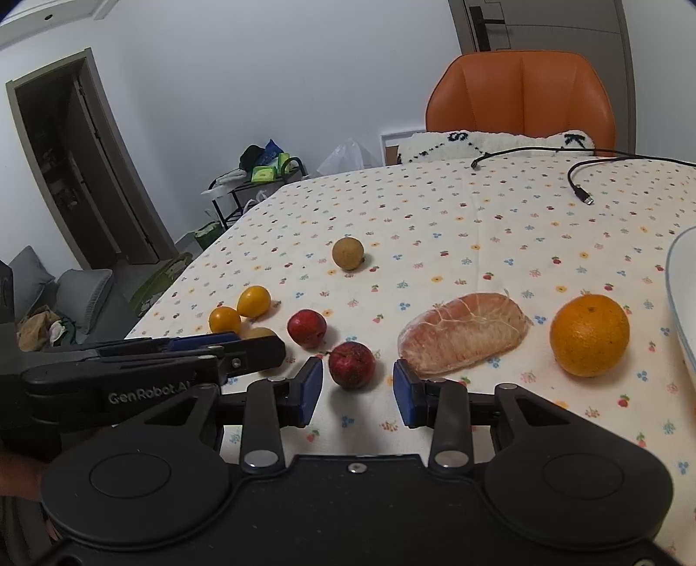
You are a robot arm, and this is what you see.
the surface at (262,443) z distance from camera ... 6.2 cm
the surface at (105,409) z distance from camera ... 8.0 cm
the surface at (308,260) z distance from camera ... 29.8 cm
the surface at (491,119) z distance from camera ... 68.3 cm
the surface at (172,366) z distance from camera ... 10.5 cm
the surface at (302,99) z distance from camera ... 155.7 cm
